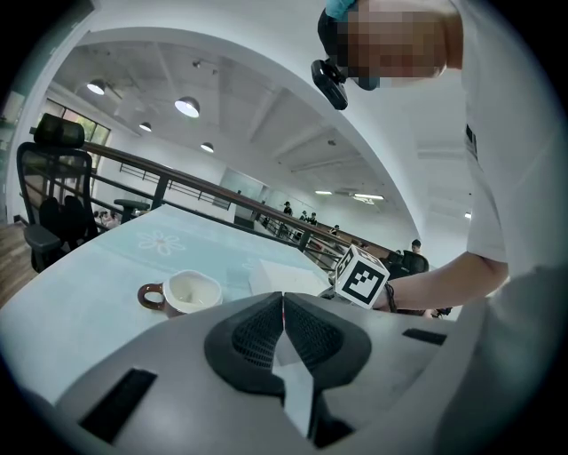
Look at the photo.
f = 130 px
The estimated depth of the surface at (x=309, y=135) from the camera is 361 cm.
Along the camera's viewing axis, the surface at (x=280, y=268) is 40 cm out.
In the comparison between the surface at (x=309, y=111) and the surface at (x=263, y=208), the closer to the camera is the surface at (x=263, y=208).
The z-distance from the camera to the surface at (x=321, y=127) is 308 cm.
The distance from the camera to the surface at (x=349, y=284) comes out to 18 cm.
